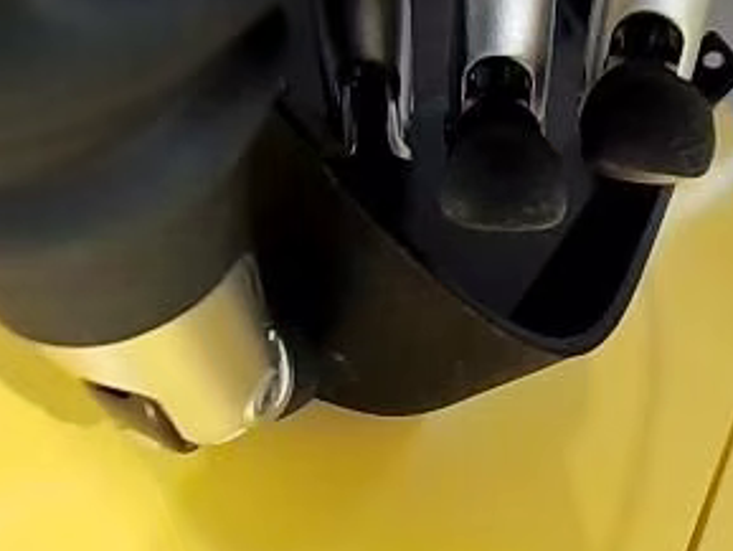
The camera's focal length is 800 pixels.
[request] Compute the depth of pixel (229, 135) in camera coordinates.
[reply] 83 millimeters from the camera.
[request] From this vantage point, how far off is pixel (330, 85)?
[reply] 145 millimeters from the camera.
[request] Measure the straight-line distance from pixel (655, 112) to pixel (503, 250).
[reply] Around 64 millimeters.
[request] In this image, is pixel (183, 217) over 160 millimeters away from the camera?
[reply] No
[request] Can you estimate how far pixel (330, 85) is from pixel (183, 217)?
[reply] roughly 69 millimeters
